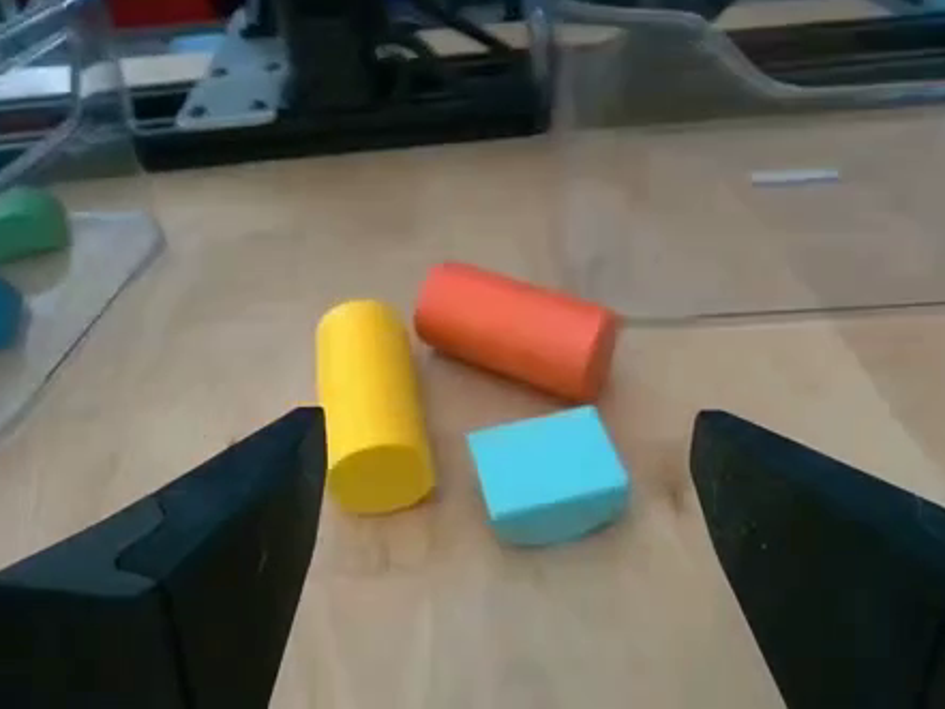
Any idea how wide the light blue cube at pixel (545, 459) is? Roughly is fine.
4cm
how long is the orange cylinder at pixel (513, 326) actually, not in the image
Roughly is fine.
6cm
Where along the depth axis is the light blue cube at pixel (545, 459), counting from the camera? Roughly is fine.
18cm
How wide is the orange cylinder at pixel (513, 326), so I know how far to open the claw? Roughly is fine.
3cm
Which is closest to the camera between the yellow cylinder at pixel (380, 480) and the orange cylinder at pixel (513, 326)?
The yellow cylinder
